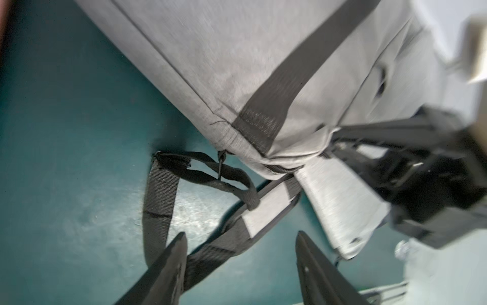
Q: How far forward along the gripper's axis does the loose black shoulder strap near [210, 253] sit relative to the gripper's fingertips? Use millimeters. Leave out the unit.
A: 84
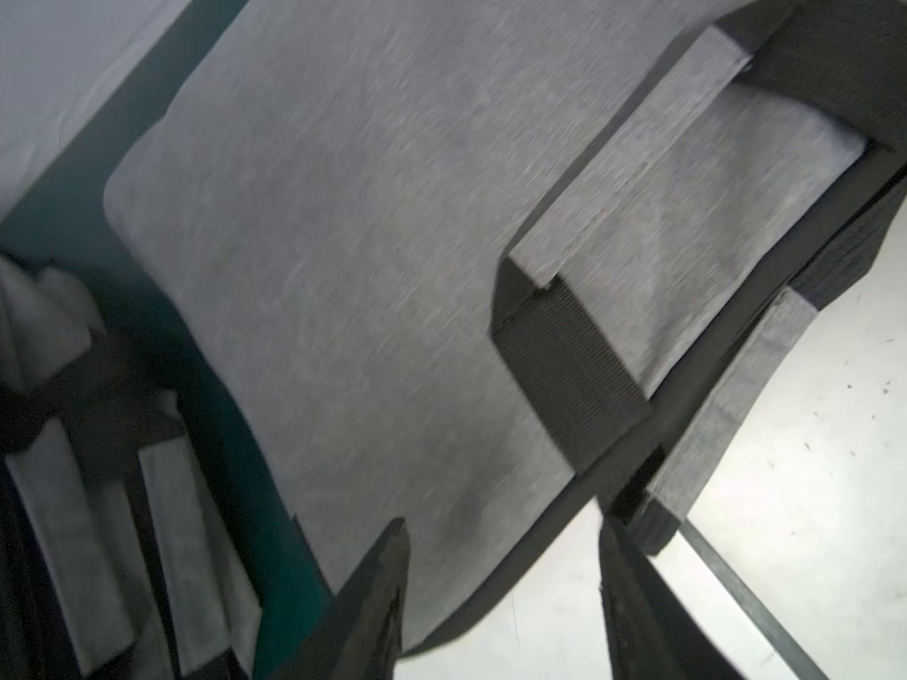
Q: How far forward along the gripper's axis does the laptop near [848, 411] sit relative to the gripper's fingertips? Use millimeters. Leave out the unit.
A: 70
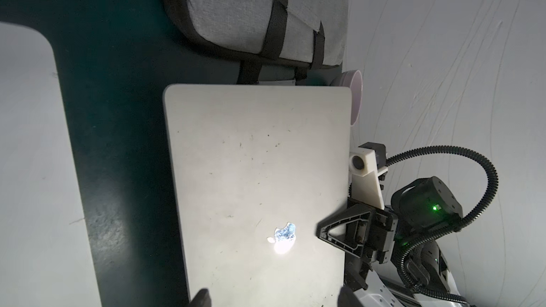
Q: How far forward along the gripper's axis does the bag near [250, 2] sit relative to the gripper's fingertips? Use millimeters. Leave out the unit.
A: 232
